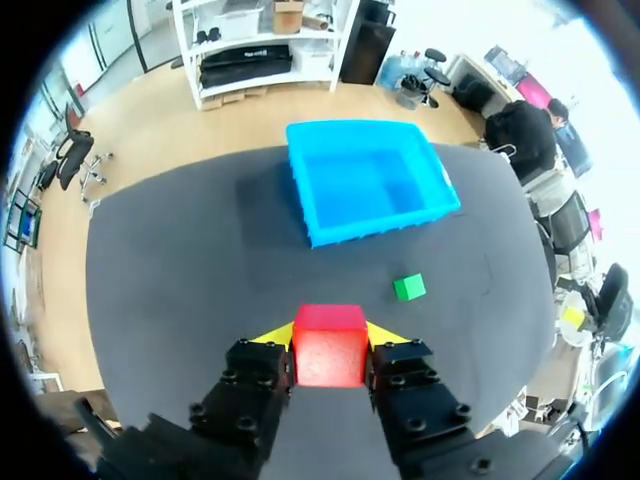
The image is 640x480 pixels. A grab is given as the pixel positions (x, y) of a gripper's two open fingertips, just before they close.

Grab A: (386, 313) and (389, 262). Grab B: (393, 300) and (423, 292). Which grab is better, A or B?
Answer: B

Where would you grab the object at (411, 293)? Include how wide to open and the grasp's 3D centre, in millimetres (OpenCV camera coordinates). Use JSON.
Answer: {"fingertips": [[398, 267], [414, 308]], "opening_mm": 66, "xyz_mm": [110, 62, 283]}

